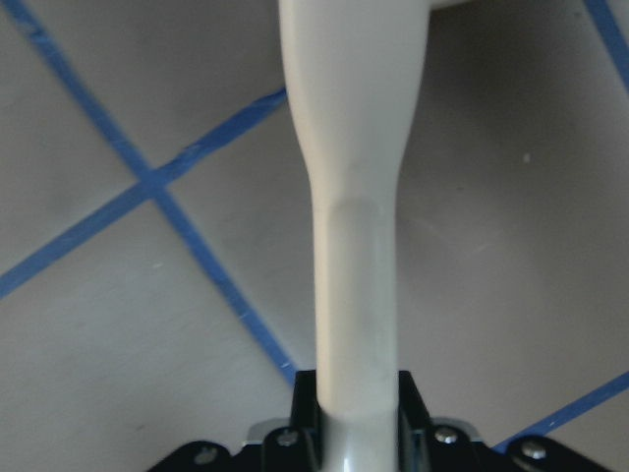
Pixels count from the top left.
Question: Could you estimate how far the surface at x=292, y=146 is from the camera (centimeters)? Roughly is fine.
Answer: about 24 cm

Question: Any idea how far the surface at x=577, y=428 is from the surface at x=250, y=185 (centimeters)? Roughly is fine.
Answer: about 24 cm

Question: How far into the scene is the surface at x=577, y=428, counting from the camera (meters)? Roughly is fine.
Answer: about 0.27 m

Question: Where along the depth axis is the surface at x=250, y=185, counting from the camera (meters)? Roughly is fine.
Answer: about 0.24 m

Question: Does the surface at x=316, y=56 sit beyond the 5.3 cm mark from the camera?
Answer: yes

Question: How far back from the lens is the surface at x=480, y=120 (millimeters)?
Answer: about 234 mm

